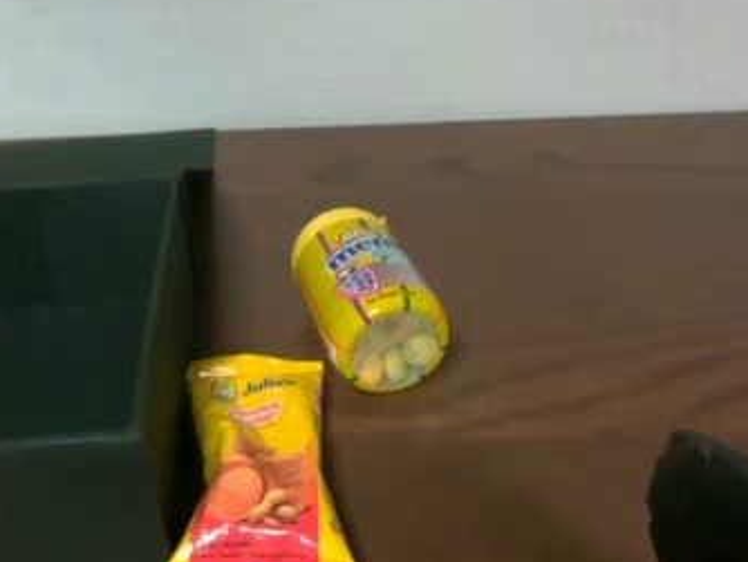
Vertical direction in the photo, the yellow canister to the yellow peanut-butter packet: down.
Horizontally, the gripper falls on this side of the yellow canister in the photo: left
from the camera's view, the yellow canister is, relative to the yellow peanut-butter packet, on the right.
